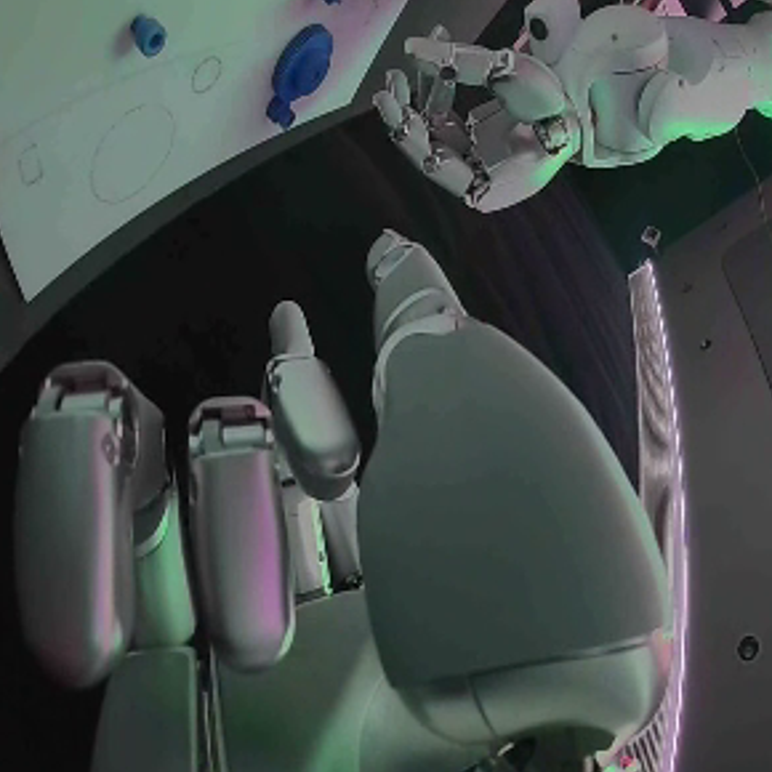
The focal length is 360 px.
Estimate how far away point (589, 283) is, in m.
1.990
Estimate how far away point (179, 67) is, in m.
0.165
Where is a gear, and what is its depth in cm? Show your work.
Location: (296, 65)
Opposite edges: (289, 92), (321, 28)
Size in pixels = sqrt((321 - 289)^2 + (92 - 28)^2) = 72 px
Actual size: about 5.2 cm
Depth = focal length * actual size / size in pixels = 360 * 5.2 / 72 = 26.0 cm
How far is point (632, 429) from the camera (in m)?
1.973
